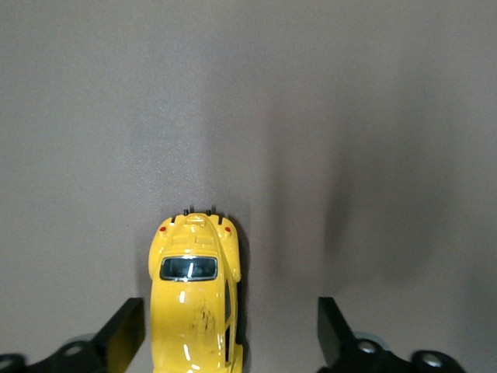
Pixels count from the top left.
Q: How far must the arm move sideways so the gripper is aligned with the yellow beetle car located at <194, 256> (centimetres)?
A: left 1.5
